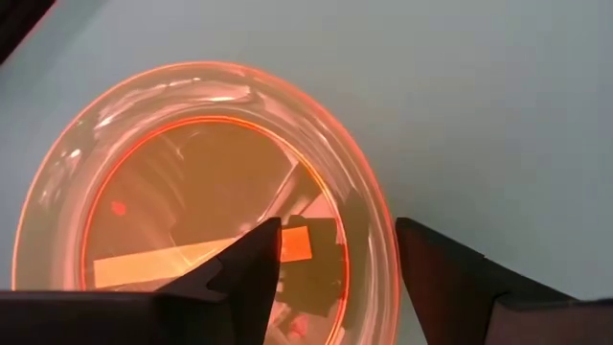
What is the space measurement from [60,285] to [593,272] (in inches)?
8.90

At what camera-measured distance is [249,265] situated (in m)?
0.069

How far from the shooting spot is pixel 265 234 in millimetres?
89

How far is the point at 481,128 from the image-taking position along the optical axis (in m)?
0.112

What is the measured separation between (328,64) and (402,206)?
2.55 inches

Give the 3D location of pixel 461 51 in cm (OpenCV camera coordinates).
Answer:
(5.7, -4.7, 11.6)

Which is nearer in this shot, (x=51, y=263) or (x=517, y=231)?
(x=517, y=231)

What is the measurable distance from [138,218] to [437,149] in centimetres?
13.8

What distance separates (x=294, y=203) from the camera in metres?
0.132

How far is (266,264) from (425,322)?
47mm

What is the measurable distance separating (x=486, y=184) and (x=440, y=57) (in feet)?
0.166

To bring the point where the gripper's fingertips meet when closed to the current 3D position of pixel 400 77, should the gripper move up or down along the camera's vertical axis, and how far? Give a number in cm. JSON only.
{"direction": "up", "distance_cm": 5.7}

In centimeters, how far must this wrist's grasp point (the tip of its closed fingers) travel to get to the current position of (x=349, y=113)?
4.8

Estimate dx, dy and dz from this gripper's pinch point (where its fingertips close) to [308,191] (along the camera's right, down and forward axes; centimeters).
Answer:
(-1.0, -1.2, 2.2)

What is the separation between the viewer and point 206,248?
0.457ft

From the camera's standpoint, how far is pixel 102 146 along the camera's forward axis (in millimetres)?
155

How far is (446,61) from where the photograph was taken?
117mm

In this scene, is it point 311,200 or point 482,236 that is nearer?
point 482,236

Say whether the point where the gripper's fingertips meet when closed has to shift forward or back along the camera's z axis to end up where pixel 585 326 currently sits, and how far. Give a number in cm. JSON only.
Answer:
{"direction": "back", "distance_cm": 6.9}

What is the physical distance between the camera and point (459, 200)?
4.44 inches

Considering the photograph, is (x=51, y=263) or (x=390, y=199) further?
(x=51, y=263)

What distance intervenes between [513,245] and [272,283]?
8.5 cm

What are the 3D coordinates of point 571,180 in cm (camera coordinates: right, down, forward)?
(8.9, 0.2, 10.5)

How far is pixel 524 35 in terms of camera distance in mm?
113

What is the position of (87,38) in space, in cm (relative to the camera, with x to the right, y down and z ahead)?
(-11.7, -7.2, 16.2)
